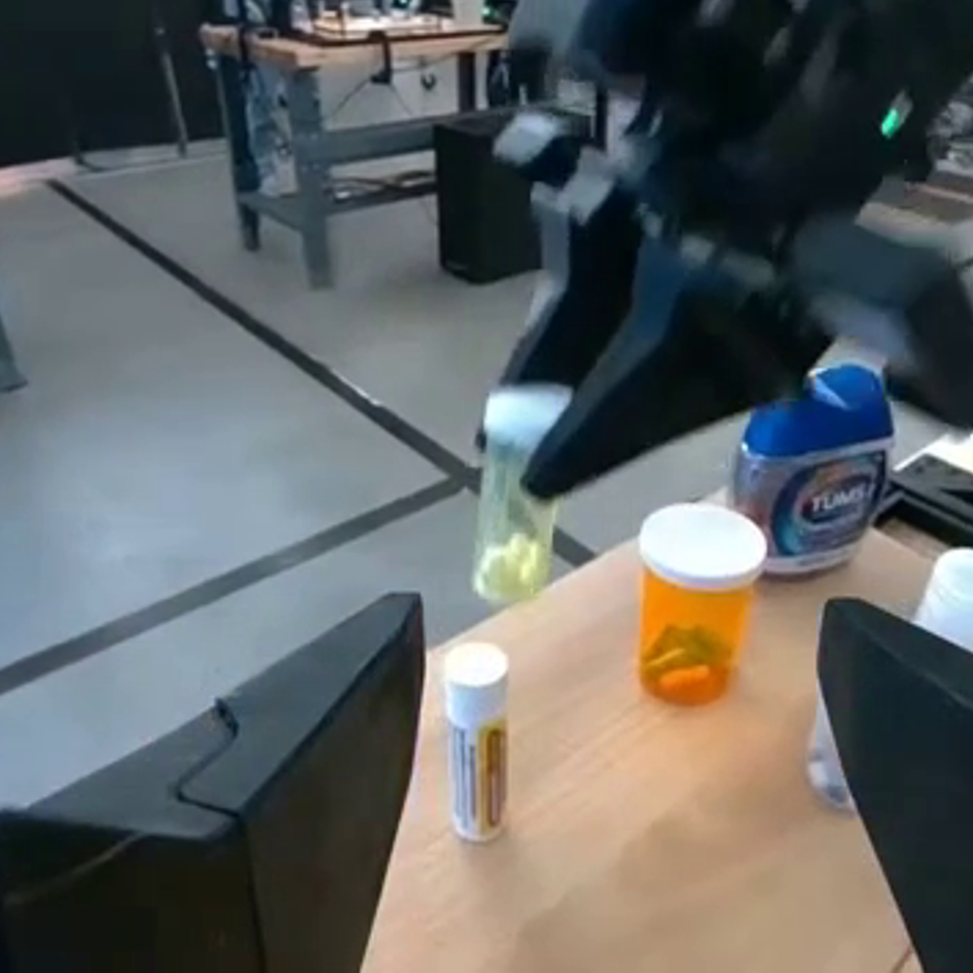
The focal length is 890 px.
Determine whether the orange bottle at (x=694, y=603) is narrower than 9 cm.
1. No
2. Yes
2. Yes
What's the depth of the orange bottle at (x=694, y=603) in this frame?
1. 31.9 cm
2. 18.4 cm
1. 31.9 cm
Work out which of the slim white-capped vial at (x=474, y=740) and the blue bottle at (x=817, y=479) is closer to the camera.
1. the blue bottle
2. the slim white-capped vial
2. the slim white-capped vial
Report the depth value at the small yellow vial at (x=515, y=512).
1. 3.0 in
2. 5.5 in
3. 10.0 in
3. 10.0 in
